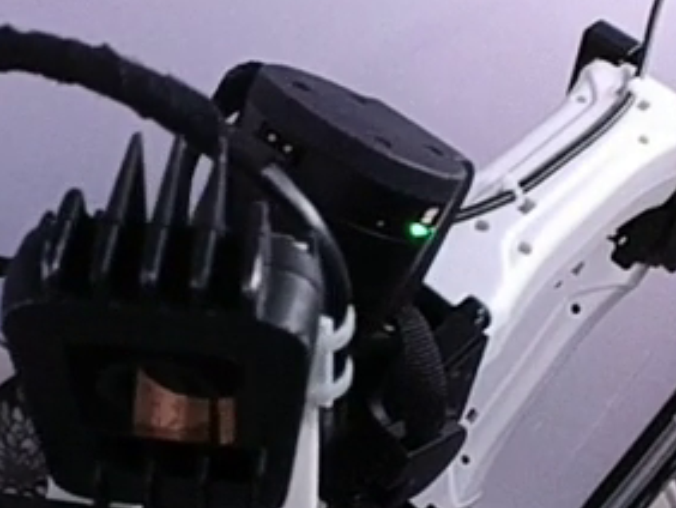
### how about the spot at pixel column 276, row 130, is it farther than 100 millimeters from the camera
Reply YES or NO.
YES

### How far off is the spot at pixel column 190, row 51 from the spot at pixel column 276, row 130 in millimetres? Digits only.
503

### Could you check which is nearer to the camera, the spot at pixel column 581, row 442 or the spot at pixel column 53, row 319?
spot at pixel column 53, row 319

### What's the distance from my viewpoint to the spot at pixel column 444, row 8 in millimetres? Digits only.
644

### The spot at pixel column 538, row 41 and the spot at pixel column 562, row 449: which is further from the camera?
spot at pixel column 562, row 449

### Can you estimate how far the spot at pixel column 53, row 319 is from the spot at pixel column 581, row 442 in millimetres? Digits only.
734

### What distance is the spot at pixel column 190, row 51 from the camera at in millimetres? Digits only.
668

### What's the spatial distance between the spot at pixel column 538, row 41 and the spot at pixel column 562, row 449 in millimetres? Digits only.
362

